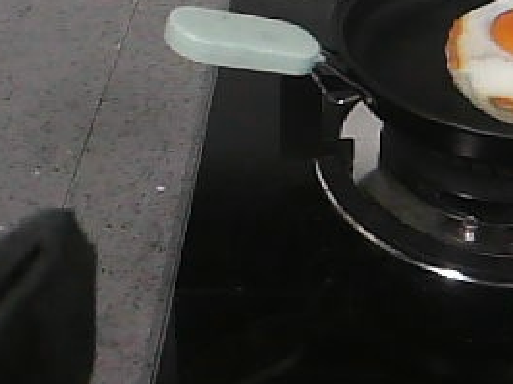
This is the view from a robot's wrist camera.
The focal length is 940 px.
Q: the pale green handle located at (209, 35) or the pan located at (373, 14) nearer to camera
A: The pale green handle is closest.
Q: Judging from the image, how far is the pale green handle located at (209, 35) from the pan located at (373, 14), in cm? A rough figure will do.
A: Straight line: 12 centimeters.
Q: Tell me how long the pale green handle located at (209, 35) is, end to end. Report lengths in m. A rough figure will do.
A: Around 0.06 meters long.
